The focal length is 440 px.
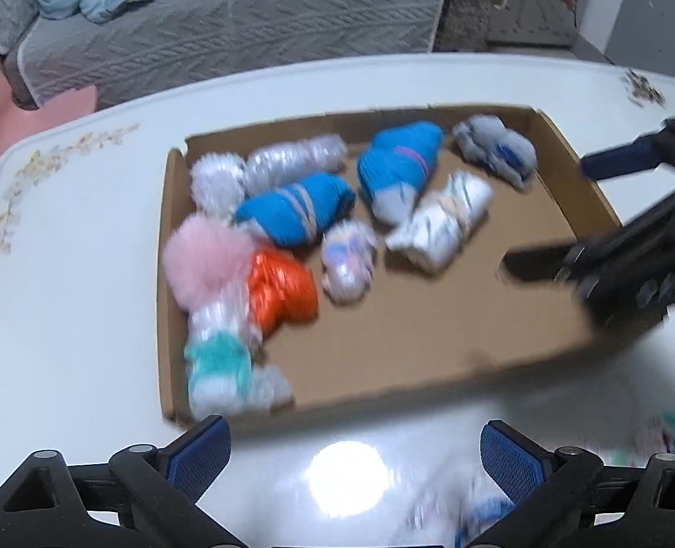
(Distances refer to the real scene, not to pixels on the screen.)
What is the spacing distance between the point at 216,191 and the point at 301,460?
19.3 cm

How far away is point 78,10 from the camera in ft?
2.885

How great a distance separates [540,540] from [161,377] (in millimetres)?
208

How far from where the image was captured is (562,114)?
16.98 inches

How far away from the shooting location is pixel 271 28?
3.280ft

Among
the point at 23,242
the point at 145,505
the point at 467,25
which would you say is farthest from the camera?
the point at 467,25

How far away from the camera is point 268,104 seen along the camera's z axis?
0.432 metres

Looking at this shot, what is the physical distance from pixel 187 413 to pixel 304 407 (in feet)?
0.211

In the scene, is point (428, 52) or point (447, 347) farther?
point (428, 52)

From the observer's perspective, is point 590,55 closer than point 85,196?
No

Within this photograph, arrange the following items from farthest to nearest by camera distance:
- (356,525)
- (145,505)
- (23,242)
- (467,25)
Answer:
(467,25), (23,242), (356,525), (145,505)

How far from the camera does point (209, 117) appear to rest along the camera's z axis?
1.397 ft

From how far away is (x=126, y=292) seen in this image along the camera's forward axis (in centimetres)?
31.1

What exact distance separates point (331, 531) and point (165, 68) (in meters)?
1.130

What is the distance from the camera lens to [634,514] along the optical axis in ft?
0.188

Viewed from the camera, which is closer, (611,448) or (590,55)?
(611,448)

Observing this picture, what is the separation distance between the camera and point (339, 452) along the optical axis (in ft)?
0.803

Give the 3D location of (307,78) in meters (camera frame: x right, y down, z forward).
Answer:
(-0.035, -0.220, 0.460)

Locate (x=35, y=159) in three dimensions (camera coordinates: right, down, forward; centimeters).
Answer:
(-35.3, -14.5, 41.8)

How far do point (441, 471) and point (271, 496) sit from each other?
102 millimetres

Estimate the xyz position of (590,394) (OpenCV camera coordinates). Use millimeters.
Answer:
(172, 78, 257)

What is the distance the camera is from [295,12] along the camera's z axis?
0.981 m

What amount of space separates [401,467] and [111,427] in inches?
7.49
